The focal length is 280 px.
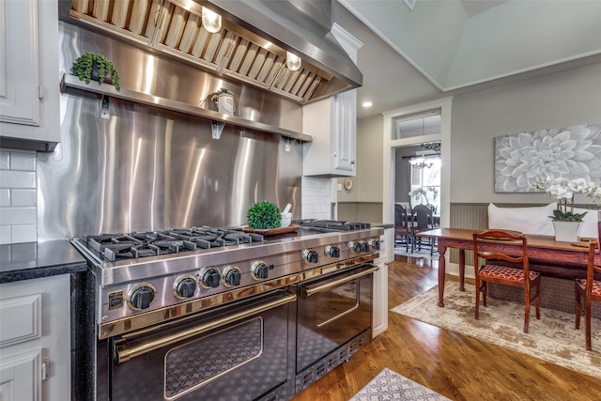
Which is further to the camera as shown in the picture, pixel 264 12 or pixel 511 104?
pixel 511 104

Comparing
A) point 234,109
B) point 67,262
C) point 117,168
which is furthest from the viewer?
point 234,109

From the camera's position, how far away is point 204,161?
1910mm

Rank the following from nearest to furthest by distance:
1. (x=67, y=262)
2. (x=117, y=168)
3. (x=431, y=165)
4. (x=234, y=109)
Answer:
(x=67, y=262)
(x=117, y=168)
(x=234, y=109)
(x=431, y=165)

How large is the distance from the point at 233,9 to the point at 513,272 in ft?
10.00

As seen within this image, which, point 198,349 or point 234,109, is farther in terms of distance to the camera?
point 234,109

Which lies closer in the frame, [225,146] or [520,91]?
[225,146]

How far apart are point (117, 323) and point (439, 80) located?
437 centimetres

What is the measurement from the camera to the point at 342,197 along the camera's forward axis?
18.8 ft

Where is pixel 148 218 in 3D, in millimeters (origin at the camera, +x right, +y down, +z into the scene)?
(-902, 106, 1648)

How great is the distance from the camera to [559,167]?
3.46m

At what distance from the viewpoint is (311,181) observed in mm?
2656

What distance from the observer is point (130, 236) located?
1386 mm

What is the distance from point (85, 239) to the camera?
1319 mm

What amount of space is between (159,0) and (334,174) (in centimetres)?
168

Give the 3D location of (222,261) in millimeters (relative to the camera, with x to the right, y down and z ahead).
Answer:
(-316, 246, 1117)

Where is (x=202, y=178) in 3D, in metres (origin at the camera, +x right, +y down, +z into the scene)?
(-0.67, -0.15, 1.90)

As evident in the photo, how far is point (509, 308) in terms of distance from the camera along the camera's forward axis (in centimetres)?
291

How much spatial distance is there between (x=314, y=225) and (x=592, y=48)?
3692mm

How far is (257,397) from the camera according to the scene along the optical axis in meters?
1.32

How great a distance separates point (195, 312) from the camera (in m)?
1.09

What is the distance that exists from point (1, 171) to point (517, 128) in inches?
200

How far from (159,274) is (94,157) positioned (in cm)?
95
